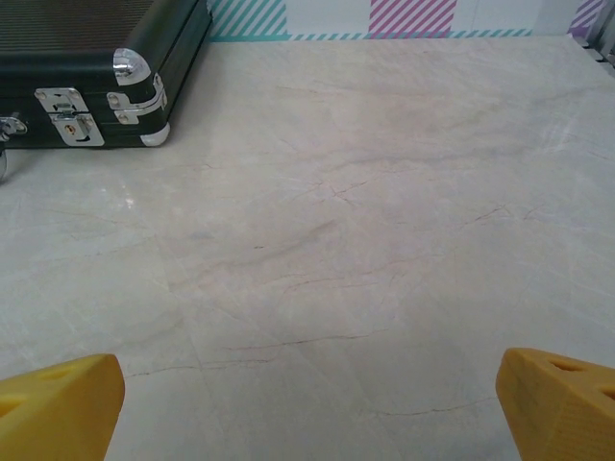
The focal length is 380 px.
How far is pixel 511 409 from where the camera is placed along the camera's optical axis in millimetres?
89

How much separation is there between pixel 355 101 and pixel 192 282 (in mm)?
194

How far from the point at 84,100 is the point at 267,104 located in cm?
12.9

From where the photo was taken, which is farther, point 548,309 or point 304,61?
point 304,61

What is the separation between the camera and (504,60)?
1.104ft

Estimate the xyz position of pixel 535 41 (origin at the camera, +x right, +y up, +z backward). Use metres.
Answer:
(0.224, 0.183, -0.360)

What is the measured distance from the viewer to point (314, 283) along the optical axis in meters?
0.190

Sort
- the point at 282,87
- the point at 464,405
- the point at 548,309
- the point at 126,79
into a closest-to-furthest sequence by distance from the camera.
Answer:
the point at 464,405 → the point at 548,309 → the point at 126,79 → the point at 282,87

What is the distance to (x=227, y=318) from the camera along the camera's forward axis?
0.179 m

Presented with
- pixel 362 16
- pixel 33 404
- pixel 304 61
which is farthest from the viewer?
pixel 362 16

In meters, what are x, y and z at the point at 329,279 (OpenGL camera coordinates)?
(0.013, -0.024, -0.192)

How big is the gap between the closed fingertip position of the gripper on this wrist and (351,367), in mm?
76

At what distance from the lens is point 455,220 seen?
0.215 metres

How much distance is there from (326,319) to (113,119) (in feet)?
0.598

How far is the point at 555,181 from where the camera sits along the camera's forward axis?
0.233m

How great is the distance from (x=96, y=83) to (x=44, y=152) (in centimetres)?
8.4

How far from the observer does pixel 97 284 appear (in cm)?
19.3

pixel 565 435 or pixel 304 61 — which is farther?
pixel 304 61

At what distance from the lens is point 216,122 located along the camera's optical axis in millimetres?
285

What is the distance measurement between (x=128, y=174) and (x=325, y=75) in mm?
184

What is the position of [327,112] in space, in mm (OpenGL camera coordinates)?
(19, 91, -290)

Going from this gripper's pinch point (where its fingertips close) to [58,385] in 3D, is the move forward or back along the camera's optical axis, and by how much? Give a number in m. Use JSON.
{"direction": "back", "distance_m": 0.018}

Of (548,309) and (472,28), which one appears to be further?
(472,28)

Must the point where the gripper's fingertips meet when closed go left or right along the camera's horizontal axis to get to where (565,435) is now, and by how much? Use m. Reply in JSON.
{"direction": "right", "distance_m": 0.048}

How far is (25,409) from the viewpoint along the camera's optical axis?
67 millimetres

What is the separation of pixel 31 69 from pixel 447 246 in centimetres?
25.6

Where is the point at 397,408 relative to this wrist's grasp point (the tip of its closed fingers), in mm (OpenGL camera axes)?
(36, -36, -58)
